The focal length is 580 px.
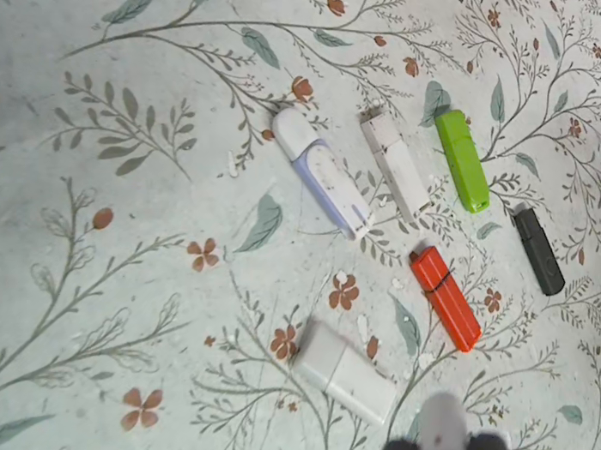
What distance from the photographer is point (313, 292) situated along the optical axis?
0.939 ft

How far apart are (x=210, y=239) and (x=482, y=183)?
0.549ft

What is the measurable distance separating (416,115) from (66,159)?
0.591ft

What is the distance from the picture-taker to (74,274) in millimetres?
239

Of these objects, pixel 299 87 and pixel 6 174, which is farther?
pixel 299 87

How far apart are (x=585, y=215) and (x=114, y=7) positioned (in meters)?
0.336

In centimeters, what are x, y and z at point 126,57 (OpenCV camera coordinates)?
(-6.7, -6.6, 25.9)

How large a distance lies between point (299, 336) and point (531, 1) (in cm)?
30.9

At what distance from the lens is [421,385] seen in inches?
12.19

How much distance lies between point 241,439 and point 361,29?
7.93 inches

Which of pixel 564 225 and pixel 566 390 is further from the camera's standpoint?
pixel 564 225

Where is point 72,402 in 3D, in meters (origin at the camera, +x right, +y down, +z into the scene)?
(-0.072, 0.054, 0.235)

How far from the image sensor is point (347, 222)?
290 millimetres

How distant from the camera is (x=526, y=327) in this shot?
1.169 feet

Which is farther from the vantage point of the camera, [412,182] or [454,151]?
[454,151]

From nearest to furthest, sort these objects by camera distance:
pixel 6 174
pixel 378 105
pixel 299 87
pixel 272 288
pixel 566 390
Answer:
pixel 6 174 < pixel 272 288 < pixel 299 87 < pixel 378 105 < pixel 566 390

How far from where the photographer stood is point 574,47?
43.5 cm

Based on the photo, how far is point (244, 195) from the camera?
0.905ft

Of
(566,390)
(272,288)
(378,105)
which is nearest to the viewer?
(272,288)

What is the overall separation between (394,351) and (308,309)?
54mm

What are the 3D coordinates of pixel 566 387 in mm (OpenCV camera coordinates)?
(175, 103, 366)

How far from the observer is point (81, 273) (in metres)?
0.240

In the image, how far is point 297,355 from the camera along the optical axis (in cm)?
27.6
